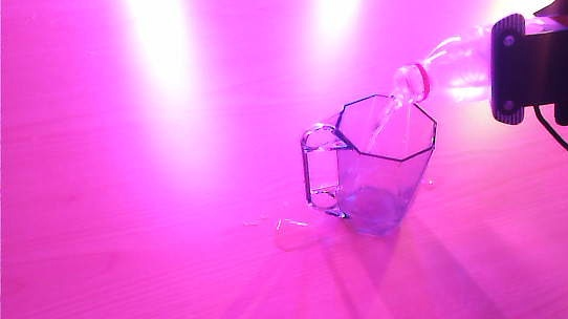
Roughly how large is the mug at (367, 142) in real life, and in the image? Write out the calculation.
Actual size ≈ 11.2 cm
Opposite edges: (338, 215), (386, 97)
Size in the image = √((386 - 338)² + (215 - 97)²) = 127 px
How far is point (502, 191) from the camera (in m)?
0.481
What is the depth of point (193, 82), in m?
0.570
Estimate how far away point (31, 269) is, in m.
0.383
